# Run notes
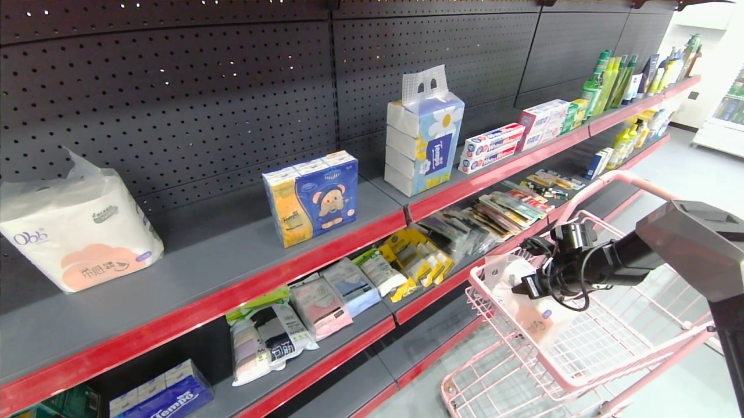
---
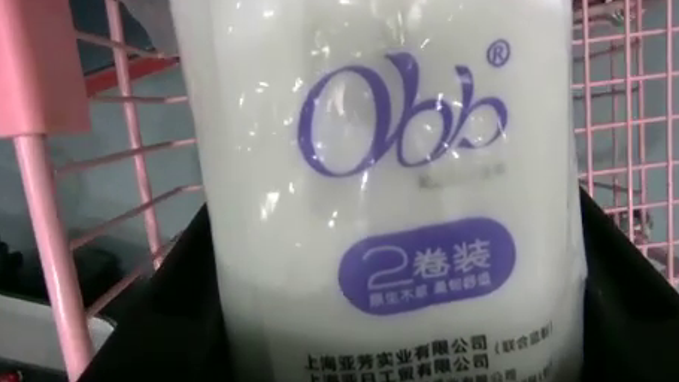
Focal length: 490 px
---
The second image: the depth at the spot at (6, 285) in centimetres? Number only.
68.7
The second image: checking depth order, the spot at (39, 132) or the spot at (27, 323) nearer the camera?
spot at (39, 132)
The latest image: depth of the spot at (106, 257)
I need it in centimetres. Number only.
85.9
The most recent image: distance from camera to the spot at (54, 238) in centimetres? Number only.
14.0
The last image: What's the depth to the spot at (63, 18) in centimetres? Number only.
14.8
